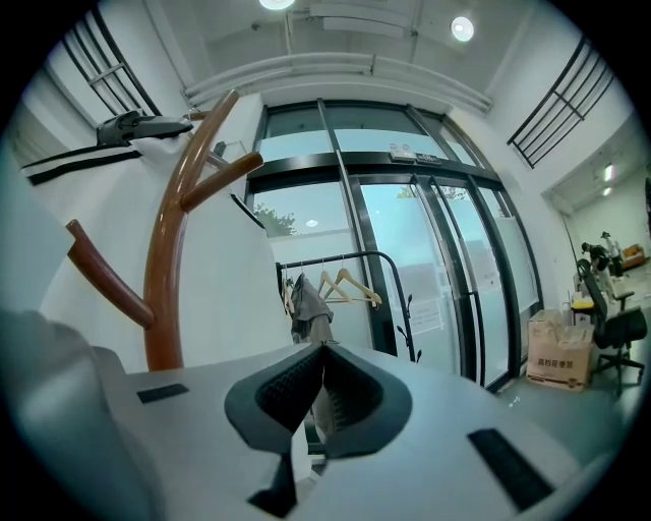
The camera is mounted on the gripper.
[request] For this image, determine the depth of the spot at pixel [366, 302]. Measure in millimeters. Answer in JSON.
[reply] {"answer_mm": 1059}
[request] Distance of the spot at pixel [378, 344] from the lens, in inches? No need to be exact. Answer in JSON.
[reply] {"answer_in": 39}
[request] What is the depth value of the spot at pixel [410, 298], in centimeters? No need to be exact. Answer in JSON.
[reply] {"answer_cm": 73}
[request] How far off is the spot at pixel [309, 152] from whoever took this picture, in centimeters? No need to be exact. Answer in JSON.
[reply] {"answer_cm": 144}
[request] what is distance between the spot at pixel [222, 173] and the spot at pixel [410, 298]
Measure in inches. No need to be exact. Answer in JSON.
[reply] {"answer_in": 34}
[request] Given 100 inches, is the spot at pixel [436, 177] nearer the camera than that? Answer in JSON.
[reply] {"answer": true}
